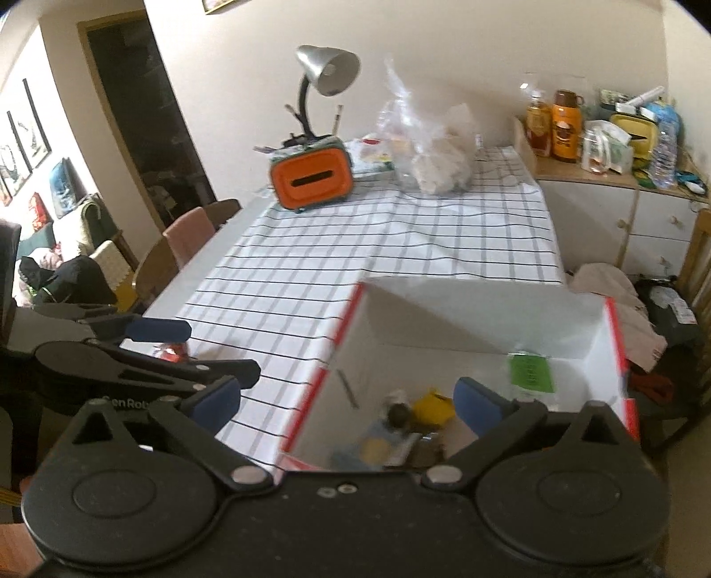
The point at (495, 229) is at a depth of twenty-two inches.
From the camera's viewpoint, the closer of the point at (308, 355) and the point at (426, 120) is the point at (308, 355).
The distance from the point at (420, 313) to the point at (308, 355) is seven inches.
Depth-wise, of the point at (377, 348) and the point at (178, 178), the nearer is the point at (377, 348).
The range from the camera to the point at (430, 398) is thirteen inches.
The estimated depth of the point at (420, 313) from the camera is fifteen inches.
